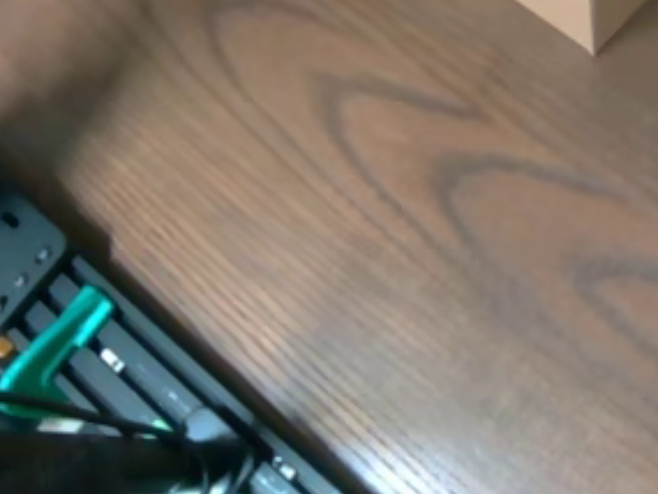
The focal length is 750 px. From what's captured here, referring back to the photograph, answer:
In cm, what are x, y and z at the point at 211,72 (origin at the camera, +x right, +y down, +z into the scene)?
(-7.3, -11.3, 50.2)

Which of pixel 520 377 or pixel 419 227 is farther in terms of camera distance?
pixel 419 227

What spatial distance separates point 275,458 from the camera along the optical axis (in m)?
0.395

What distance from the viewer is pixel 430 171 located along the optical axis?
1.411 ft

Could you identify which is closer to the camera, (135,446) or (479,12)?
(135,446)

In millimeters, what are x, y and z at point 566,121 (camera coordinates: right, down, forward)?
(136, -72, 410)

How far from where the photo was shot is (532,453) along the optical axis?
14.48 inches

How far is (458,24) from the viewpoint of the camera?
1.481ft

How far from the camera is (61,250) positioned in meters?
0.458

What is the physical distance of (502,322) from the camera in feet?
1.284

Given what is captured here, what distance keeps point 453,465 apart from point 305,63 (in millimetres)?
260

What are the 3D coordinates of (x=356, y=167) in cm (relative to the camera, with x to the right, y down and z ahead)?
(1.8, -4.7, 44.7)

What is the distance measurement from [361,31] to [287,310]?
0.181m

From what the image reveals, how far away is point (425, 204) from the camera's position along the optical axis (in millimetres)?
425

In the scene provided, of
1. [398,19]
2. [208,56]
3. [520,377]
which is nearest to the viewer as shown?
[520,377]

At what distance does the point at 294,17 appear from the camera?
0.493m

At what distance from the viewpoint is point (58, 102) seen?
1.756ft

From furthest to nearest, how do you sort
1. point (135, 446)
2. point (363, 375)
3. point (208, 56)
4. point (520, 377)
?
point (208, 56) → point (363, 375) → point (520, 377) → point (135, 446)

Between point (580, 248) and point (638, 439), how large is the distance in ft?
0.337

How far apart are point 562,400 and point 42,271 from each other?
29.6 centimetres

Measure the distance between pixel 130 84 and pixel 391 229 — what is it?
212 mm

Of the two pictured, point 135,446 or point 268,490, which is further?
point 268,490

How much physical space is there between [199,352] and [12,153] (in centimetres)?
20.1
